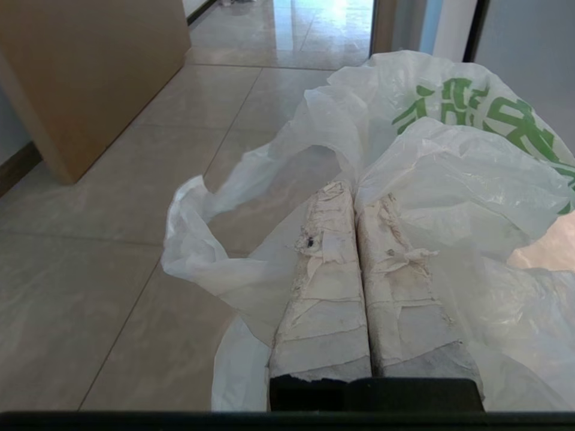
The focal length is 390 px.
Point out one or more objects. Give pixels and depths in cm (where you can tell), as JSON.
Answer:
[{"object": "trash bag", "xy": [460, 180]}, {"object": "floor", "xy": [53, 288], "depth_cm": 99.2}]

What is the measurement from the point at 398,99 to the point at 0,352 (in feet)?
3.32

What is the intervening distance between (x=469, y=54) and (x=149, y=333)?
115.8 cm

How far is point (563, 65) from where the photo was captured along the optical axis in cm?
107.7

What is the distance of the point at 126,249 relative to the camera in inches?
42.37

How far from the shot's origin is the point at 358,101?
0.19 metres

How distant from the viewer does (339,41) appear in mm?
2222

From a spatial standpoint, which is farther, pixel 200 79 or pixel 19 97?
pixel 200 79

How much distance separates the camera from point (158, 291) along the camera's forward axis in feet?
3.18

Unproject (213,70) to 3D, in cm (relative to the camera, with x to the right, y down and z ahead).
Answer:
(-36.5, -72.1, 196.0)

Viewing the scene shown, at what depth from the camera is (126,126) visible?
155.0 cm

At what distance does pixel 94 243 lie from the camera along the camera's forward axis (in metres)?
1.10

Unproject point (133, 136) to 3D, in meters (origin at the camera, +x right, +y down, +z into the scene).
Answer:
(-0.577, -0.297, 1.511)

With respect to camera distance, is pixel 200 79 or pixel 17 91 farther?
pixel 200 79

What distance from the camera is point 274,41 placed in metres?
2.25

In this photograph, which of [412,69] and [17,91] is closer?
[412,69]

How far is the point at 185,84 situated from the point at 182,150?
573 mm

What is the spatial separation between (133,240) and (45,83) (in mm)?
521
